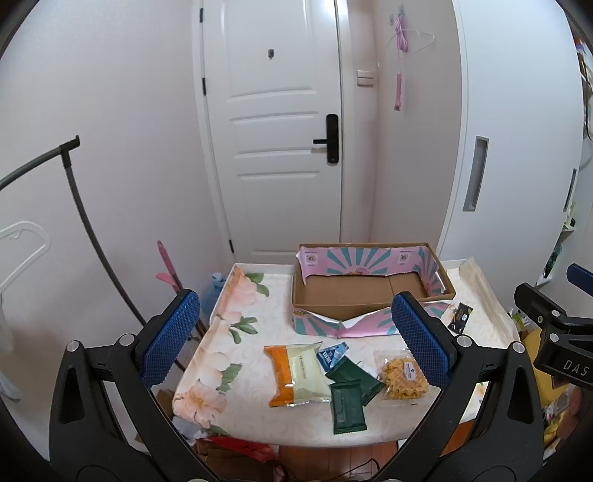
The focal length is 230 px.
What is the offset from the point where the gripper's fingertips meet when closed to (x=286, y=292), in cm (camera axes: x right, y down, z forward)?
(-2.5, 12.4, 40.1)

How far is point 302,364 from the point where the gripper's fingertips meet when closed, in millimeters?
267

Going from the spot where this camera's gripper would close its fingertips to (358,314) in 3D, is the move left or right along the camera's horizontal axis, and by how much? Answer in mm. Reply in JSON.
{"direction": "right", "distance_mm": 108}

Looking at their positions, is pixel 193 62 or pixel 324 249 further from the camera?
pixel 193 62

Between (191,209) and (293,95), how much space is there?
81.9 centimetres

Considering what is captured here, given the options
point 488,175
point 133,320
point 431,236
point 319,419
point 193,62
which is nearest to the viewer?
point 319,419

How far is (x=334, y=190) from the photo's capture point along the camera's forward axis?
4.300 feet

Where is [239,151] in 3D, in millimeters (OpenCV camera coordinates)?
(-329, -426, 1237)

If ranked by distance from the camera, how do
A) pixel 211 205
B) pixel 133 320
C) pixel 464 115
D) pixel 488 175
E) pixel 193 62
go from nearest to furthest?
pixel 464 115 → pixel 488 175 → pixel 133 320 → pixel 193 62 → pixel 211 205

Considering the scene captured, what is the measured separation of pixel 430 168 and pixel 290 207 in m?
0.936

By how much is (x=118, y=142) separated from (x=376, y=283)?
3.130ft

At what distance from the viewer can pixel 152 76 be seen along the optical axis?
0.688 m

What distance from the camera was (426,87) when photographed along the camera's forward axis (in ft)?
1.595

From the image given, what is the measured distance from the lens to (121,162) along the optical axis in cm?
62.9

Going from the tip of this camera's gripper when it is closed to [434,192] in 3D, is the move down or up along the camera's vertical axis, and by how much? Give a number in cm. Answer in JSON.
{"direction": "up", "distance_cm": 12.8}

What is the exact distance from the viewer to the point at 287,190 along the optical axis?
4.371 ft

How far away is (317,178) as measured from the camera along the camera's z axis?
1.279 meters

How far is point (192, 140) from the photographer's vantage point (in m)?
1.108

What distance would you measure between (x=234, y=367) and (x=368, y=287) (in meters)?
0.347

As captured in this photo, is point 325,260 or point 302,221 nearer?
point 325,260

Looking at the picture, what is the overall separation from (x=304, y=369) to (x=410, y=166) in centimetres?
70.9

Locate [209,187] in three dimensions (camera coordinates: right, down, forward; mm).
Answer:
(-545, -239, 1342)

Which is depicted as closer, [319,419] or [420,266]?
[319,419]

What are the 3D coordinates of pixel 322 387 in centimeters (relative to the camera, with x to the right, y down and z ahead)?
(4.0, 25.9, 29.8)

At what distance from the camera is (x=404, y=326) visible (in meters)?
0.091

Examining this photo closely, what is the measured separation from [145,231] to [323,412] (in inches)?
35.06

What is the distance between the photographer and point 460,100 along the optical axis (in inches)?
13.75
